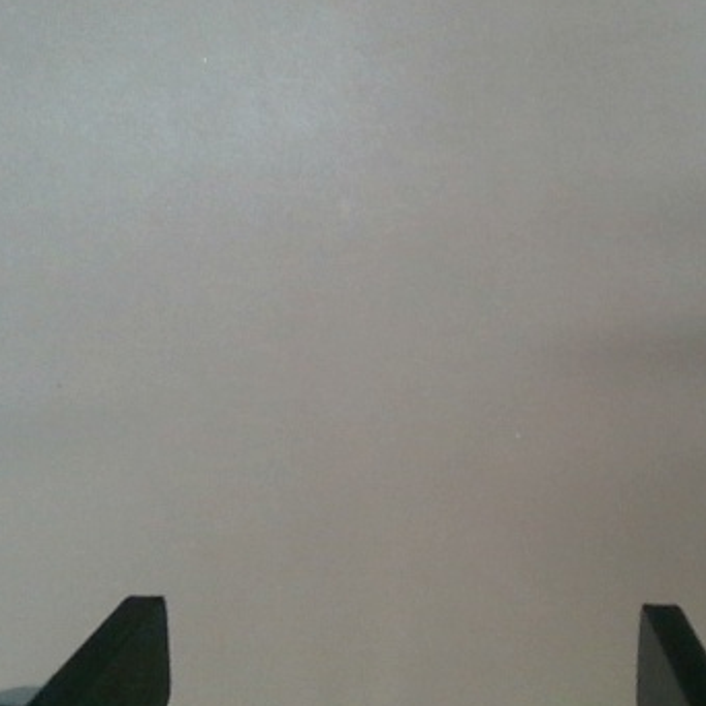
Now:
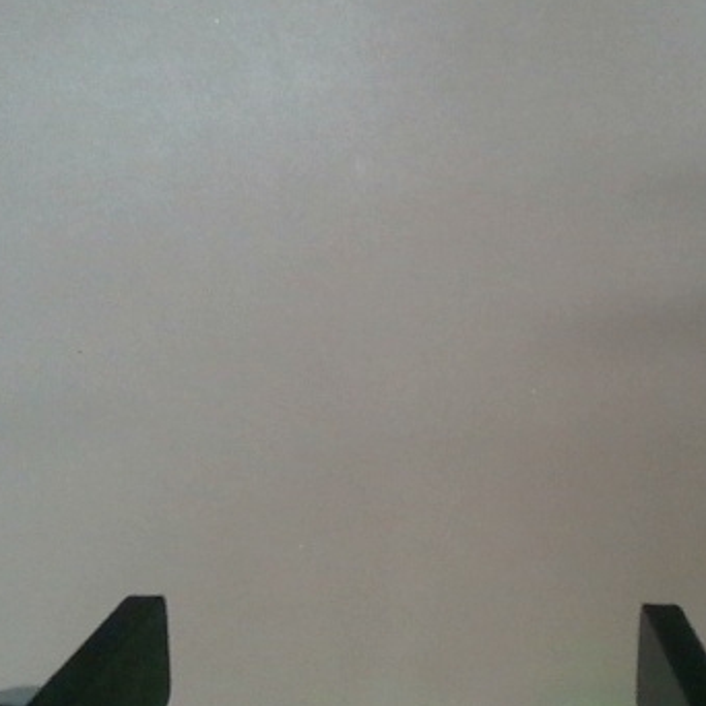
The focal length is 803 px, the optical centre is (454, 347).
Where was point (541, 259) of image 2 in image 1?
[527, 302]
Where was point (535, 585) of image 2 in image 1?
[517, 631]
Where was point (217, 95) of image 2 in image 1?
[204, 134]
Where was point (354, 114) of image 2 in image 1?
[340, 155]
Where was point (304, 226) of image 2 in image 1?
[289, 264]
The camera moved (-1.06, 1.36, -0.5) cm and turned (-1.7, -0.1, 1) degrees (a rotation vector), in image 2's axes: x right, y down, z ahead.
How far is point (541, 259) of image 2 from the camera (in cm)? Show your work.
Same point in image 1: (527, 302)
Lens distortion: small
Without the rotation = (527, 302) rotated by (1.7, 0.1, -1) degrees = (528, 277)
Shift in y = 277 − 259 = 18 px
Pixels from centre = 277 − 347 = -70 px
Depth = (focal length × move down − pixels from centre × move ahead) ÷ shift = (803 × 1.36 − (-70) × (-0.5)) ÷ 18 = (1092.08 − 35) ÷ 18 = 1057.08 ÷ 18 = 58.7 cm
